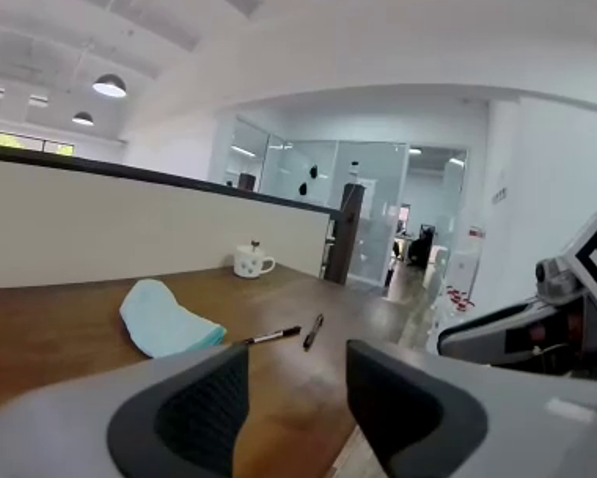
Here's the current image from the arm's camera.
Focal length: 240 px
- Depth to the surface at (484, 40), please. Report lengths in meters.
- 1.22 meters, roughly.
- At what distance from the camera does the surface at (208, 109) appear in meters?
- I'd say 3.00 meters.
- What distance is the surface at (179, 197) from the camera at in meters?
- It's roughly 0.62 meters from the lens.
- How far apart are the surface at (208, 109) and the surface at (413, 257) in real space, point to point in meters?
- 3.94 meters or so.
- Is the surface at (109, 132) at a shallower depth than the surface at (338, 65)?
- No
